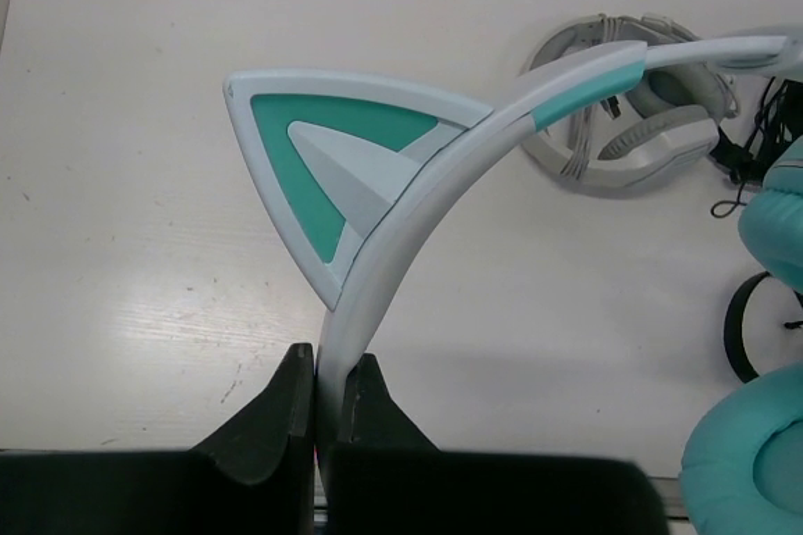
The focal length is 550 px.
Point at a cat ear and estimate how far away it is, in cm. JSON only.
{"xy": [335, 143], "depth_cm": 11.0}
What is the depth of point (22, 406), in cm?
50.1
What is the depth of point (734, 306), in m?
0.603
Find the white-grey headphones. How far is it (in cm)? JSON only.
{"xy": [681, 102], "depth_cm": 57.5}
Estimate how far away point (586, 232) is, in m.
0.604
